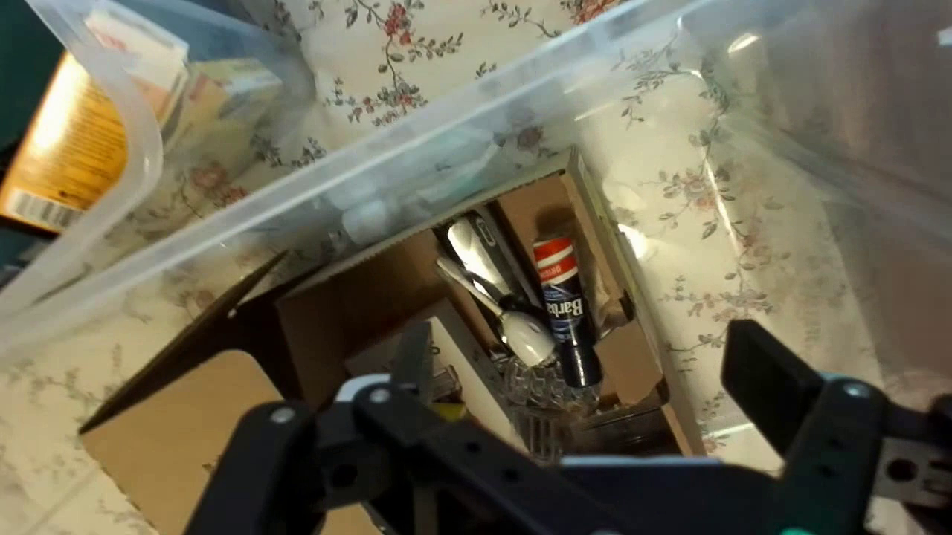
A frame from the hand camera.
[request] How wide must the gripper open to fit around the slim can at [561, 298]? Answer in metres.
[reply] 0.031 metres.
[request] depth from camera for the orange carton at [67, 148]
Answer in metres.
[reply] 0.308 metres.
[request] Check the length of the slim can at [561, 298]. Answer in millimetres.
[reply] 126 millimetres.
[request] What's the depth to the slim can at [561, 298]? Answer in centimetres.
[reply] 42.8 centimetres.
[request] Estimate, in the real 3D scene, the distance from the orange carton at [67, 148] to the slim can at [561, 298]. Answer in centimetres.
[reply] 33.2 centimetres.
